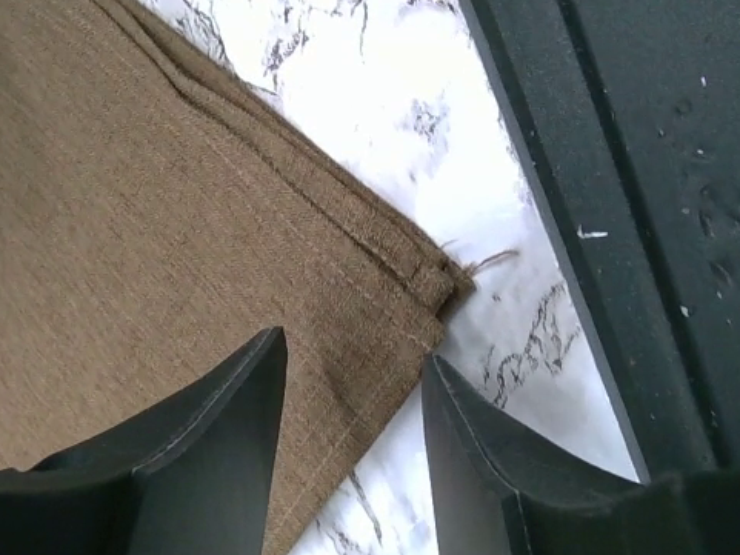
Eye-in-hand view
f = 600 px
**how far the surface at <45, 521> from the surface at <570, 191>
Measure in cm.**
About 12.9 cm.

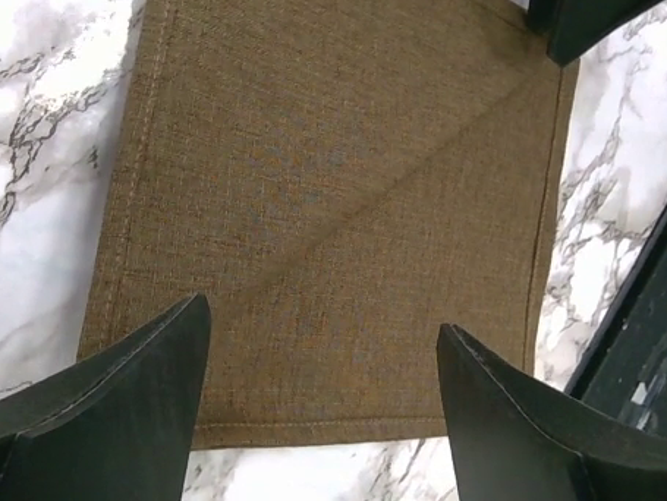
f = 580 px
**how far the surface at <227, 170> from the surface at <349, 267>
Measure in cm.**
About 7.2 cm.

